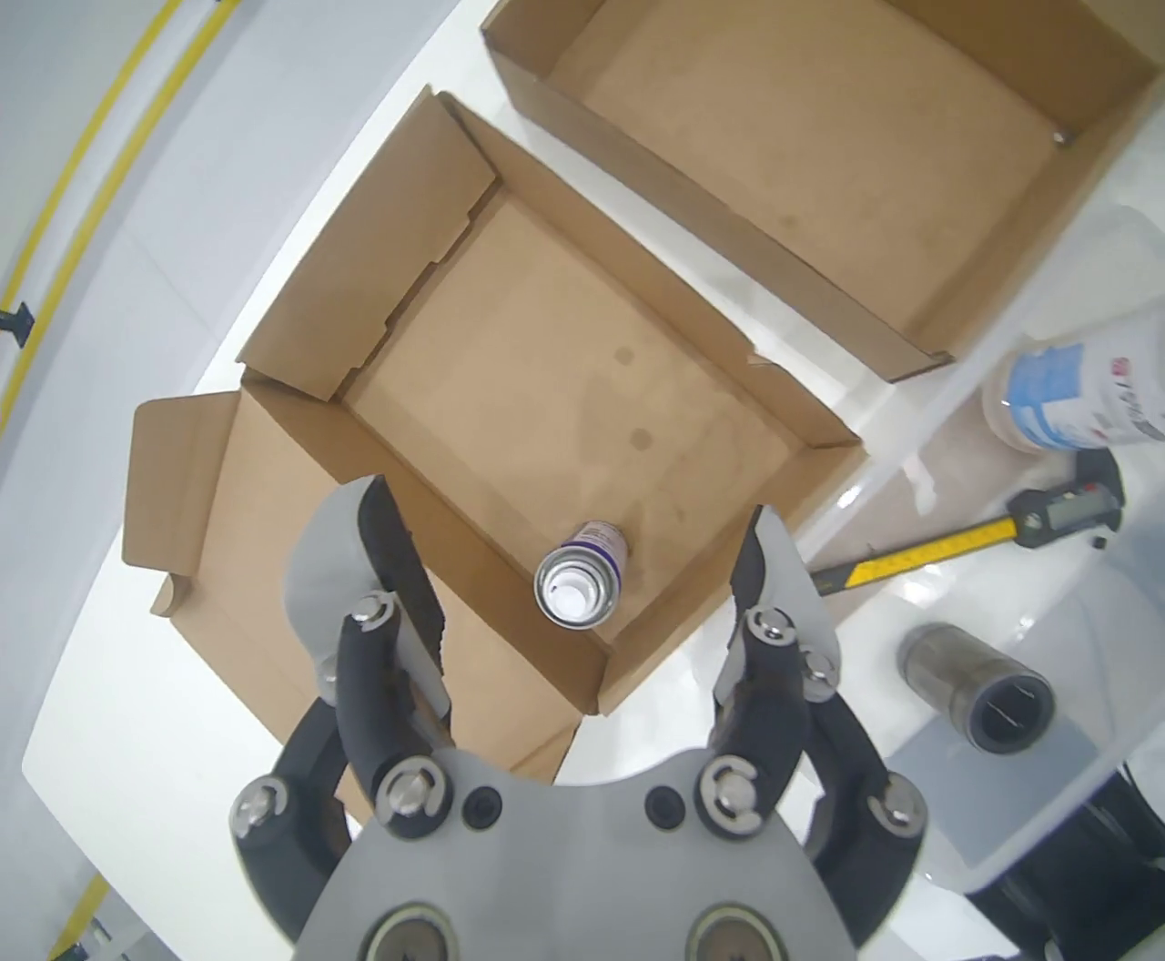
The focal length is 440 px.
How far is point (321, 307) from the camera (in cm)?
27.5
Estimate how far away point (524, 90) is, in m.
0.25
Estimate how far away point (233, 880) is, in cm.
41.2
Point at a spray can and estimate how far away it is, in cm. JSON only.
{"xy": [580, 575], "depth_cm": 20.8}
